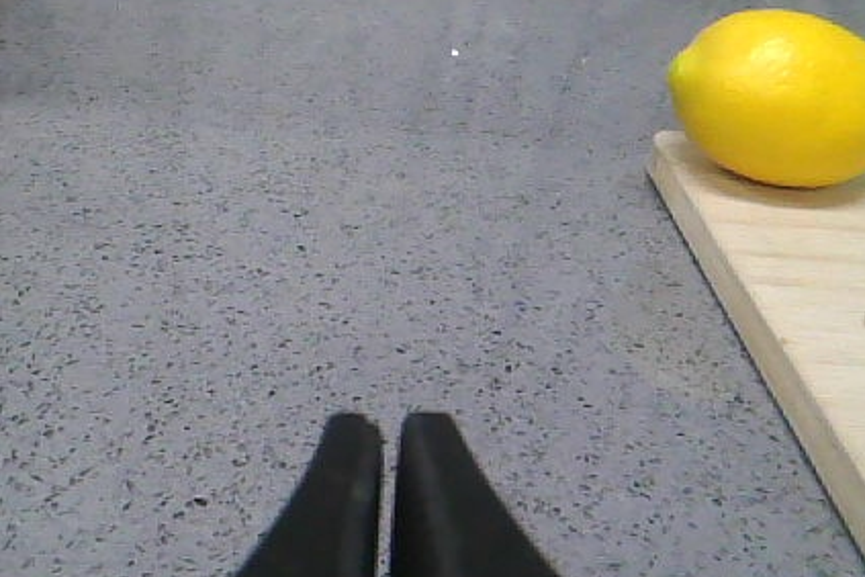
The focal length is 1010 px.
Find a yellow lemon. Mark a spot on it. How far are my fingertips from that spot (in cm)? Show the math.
Where the fingertips would meet: at (388, 485), depth ≈ 11.6 cm
Yellow lemon: at (786, 97), depth ≈ 35.2 cm
Forward = object depth − fingertip depth = 35.2 − 11.6 = 23.6 cm
Right of the fingertips ≈ 13.8 cm
Down from the fingertips ≈ -6.8 cm
Total distance = √(forward² + right² + down²) = √(23.6² + 13.8² + (-6.8)²) = 28.2 cm
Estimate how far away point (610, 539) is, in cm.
24.8
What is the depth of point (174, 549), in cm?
23.3
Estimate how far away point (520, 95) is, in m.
0.499
